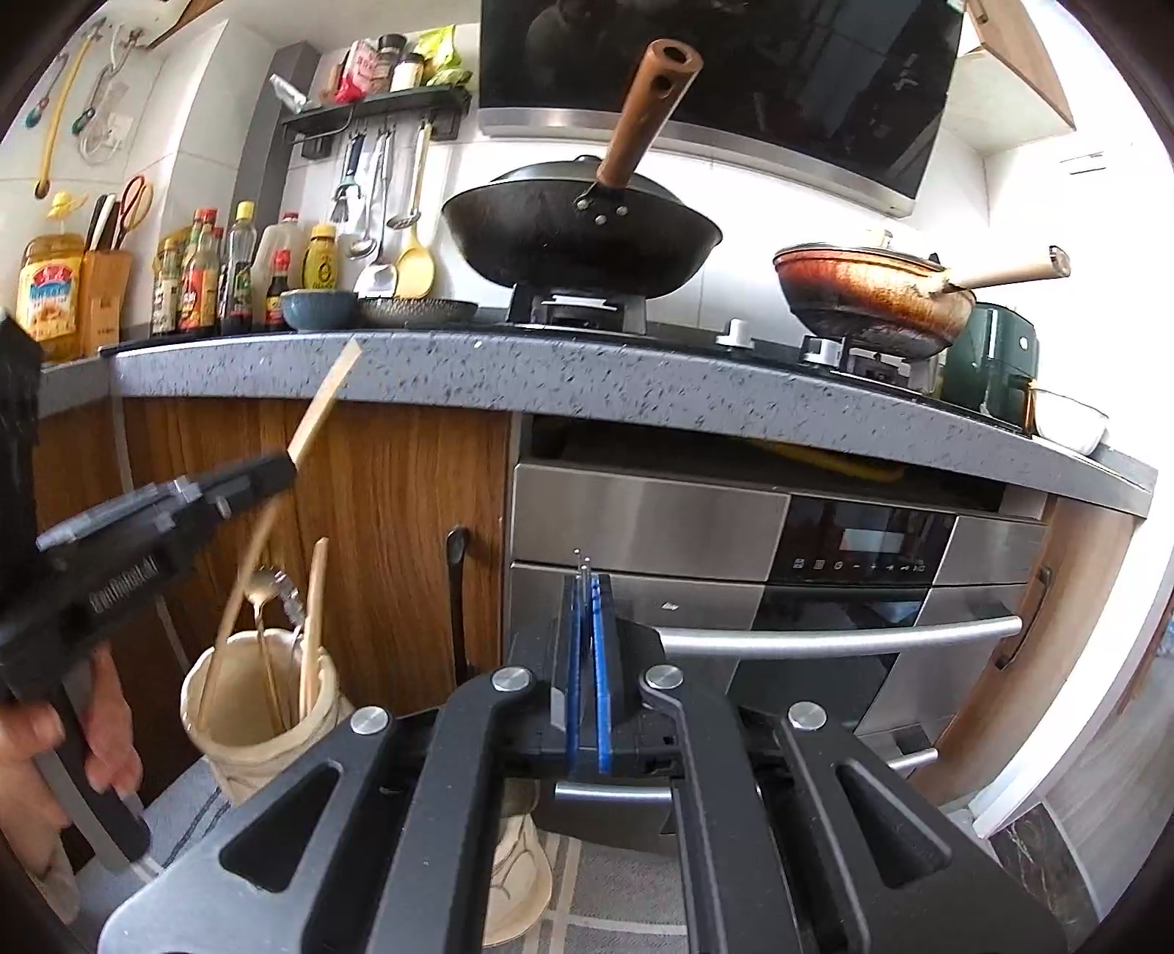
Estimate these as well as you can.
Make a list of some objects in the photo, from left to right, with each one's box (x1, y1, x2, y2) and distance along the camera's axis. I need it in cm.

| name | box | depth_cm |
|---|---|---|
| beige utensil holder | [181, 629, 354, 805] | 11.6 |
| metal spoon | [245, 568, 287, 734] | 17.9 |
| blue bowl | [281, 289, 359, 332] | 51.2 |
| metal spoon | [347, 133, 387, 261] | 71.6 |
| yellow spatula | [395, 120, 435, 299] | 75.3 |
| black wok | [442, 40, 722, 298] | 39.1 |
| stainless steel oven | [507, 461, 1045, 771] | 34.1 |
| brown frying pan | [773, 244, 1071, 359] | 41.5 |

